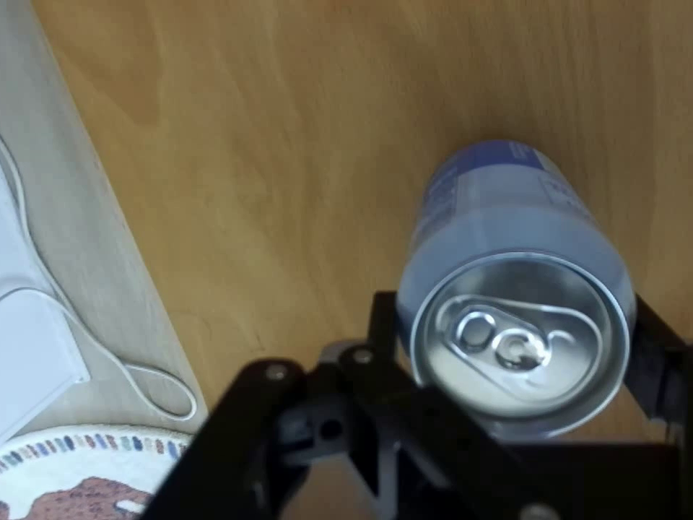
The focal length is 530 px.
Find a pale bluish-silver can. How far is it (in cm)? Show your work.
Position in the image: (515, 223)
Edges: (406, 263), (632, 324)
Size in pixels = sqrt((632 - 406)^2 + (324 - 263)^2) = 234 px
Actual size: about 6.3 cm
Distance = focal length * actual size / size in pixels = 530 * 6.3 / 234 = 14.3 cm
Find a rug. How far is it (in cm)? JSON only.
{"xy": [103, 477], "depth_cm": 105.2}
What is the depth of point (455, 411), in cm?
9.4
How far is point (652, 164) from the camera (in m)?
0.230
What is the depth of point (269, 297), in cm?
27.4
